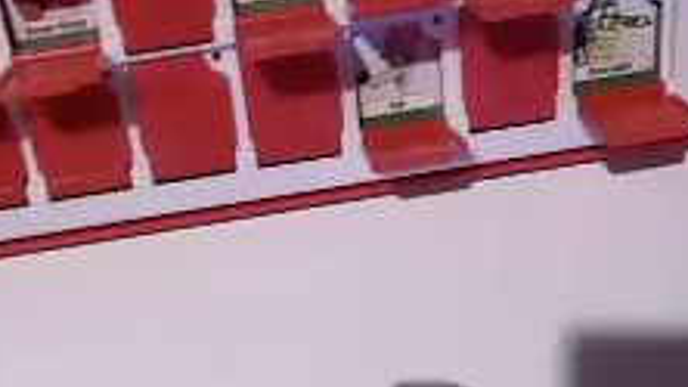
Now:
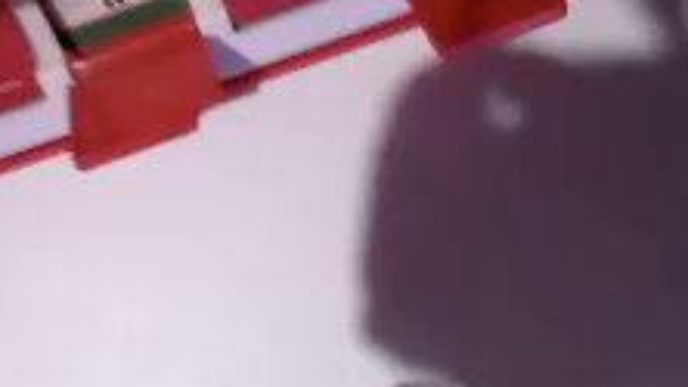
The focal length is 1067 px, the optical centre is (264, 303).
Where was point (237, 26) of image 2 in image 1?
[472, 129]
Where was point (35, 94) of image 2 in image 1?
[336, 150]
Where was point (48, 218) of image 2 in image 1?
[321, 242]
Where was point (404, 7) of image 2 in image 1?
[579, 140]
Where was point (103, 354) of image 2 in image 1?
[335, 338]
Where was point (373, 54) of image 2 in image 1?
[551, 175]
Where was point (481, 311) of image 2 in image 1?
[609, 353]
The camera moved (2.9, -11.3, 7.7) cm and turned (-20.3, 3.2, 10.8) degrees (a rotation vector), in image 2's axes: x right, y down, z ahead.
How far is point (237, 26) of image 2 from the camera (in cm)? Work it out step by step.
In image 1: (472, 129)
Lens distortion: small
With the camera's turn undone = (472, 129) rotated by (20.3, -3.2, -10.8) degrees = (355, -334)
Disparity in y = -334 − 26 = -360 px
Pixels from centre = -334 − 303 = -637 px
Depth = (focal length × move down − pixels from centre × move ahead) ÷ disparity = (1067 × (-11.3) − (-637) × 7.7) ÷ (-360) = (-12057.1 − (-4904.9)) ÷ (-360) = -7152.2 ÷ (-360) = 19.9 cm
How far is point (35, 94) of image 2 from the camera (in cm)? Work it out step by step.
In image 1: (336, 150)
Lens distortion: small
With the camera's turn undone = (336, 150) rotated by (20.3, -3.2, -10.8) degrees = (209, -279)
Disparity in y = -279 − 94 = -373 px
Pixels from centre = -279 − 303 = -582 px
Depth = (focal length × move down − pixels from centre × move ahead) ÷ disparity = (1067 × (-11.3) − (-582) × 7.7) ÷ (-373) = (-12057.1 − (-4481.4)) ÷ (-373) = -7575.7 ÷ (-373) = 20.3 cm
